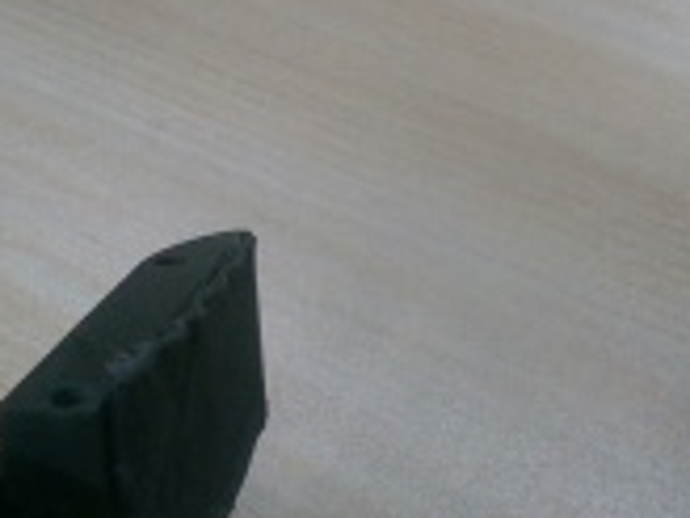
> Which is nearer to the camera, would you say: point (x=498, y=486) or point (x=431, y=153)?
Point (x=498, y=486).
> Which is nearer to the camera, would you say: point (x=544, y=132) or point (x=435, y=410)?
Point (x=435, y=410).
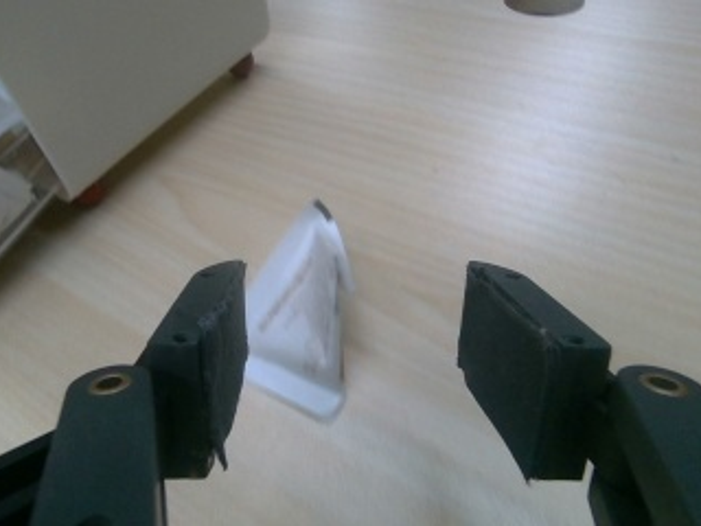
> Which is nearer to the camera, would you say: point (x=634, y=130) or the white packet at (x=303, y=307)?
The white packet at (x=303, y=307).
> Which is nearer to the camera, would you say: point (x=272, y=82) or point (x=349, y=386)?
Point (x=349, y=386).
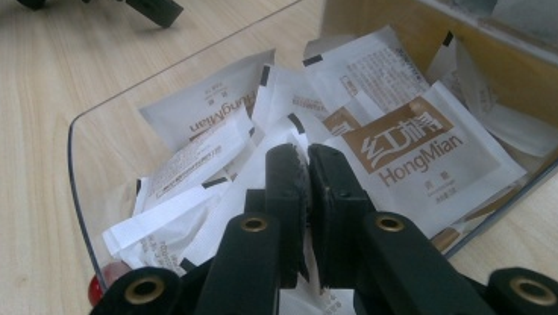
> Which is nearer to the camera, would you say: point (x=115, y=152) or the thin white sachet at (x=311, y=270)?
The thin white sachet at (x=311, y=270).
> Which is nearer to the camera, would you say: point (x=149, y=32) or point (x=514, y=23)?
Point (x=514, y=23).
